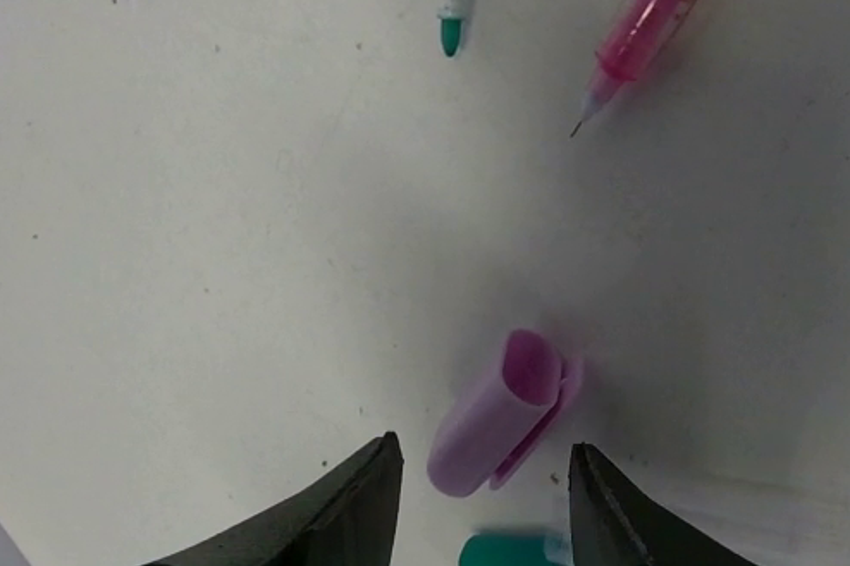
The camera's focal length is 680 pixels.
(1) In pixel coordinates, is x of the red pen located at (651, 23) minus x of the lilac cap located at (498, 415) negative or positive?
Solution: positive
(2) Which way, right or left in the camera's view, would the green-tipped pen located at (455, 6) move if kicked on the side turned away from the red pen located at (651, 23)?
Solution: right
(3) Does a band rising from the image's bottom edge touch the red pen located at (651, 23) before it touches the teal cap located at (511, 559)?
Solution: no
